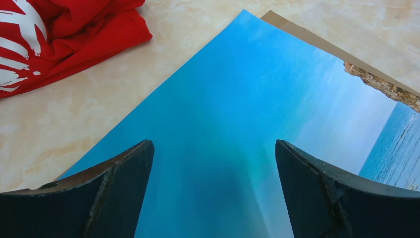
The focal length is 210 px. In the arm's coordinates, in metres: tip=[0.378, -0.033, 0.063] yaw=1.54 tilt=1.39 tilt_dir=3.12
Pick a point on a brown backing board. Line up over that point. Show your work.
Brown backing board: pixel (307, 34)
Going straight down, the gripper lands at: (216, 165)
Gap right in the picture ≈ 0.110 m
Gap up in the picture ≈ 0.156 m
Picture right, in the arm's axes = (cos(yaw), sin(yaw)) = (cos(1.54), sin(1.54)) = (0.031, 1.000)
Picture up, in the arm's axes = (-sin(yaw), cos(yaw)) = (-1.000, 0.031)
Move = gap right × picture right + gap up × picture up = 0.110 × (0.031, 1.000) + 0.156 × (-1.000, 0.031) = (-0.153, 0.115) m
Target = tip + move = (0.378, -0.033) + (-0.153, 0.115) = (0.225, 0.082) m
Length of the move = √((-0.153)² + 0.115²) = 0.191 m
Lined up before the move (within 0.02 m)? 0.191 ≥ 0.02, so no
